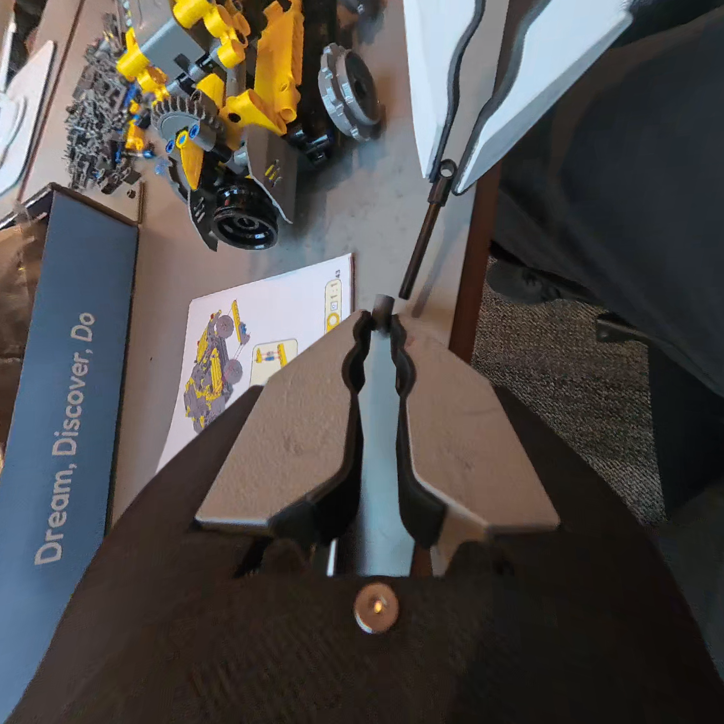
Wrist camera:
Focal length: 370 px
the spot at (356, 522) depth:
0.156 m
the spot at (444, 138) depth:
0.122 m
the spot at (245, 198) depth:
0.170 m
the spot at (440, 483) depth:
0.071 m
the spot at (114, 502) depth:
0.250 m
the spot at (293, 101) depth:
0.166 m
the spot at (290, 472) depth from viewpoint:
0.074 m
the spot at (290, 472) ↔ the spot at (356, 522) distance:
0.094 m
